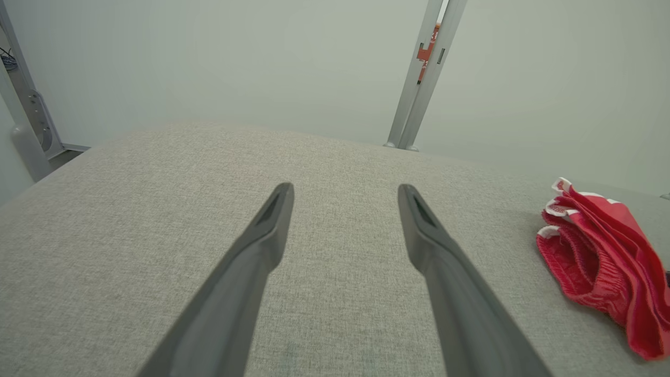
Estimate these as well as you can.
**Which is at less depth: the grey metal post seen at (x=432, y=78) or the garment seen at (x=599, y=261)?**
the garment

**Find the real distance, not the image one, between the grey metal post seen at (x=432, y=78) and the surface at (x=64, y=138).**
approximately 1.085 meters

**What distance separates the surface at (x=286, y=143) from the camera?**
approximately 0.378 meters

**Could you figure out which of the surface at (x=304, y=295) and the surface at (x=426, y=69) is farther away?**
the surface at (x=426, y=69)

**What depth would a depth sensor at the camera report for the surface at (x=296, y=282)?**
approximately 0.201 meters

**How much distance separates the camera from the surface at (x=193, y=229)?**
approximately 0.226 meters

